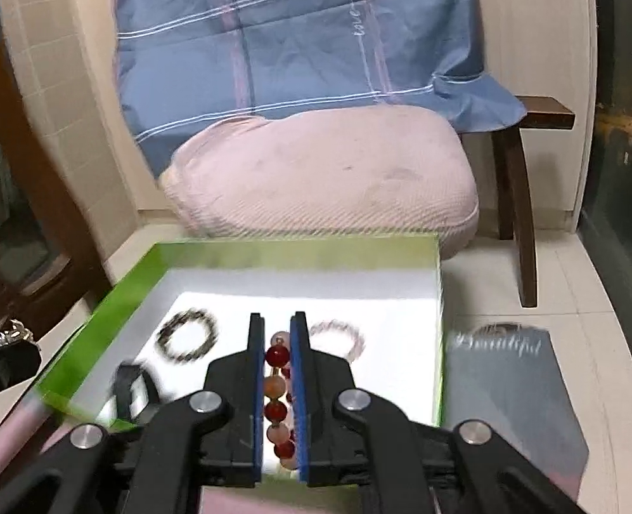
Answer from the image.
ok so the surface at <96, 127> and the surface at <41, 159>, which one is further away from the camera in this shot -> surface at <96, 127>
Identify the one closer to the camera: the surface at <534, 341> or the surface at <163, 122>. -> surface at <534, 341>
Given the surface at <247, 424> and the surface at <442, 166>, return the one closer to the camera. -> surface at <247, 424>
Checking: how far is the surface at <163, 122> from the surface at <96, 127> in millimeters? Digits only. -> 489
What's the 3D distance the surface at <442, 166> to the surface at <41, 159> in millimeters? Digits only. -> 415
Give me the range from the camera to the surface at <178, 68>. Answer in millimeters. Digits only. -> 859
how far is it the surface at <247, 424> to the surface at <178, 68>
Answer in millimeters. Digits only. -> 988
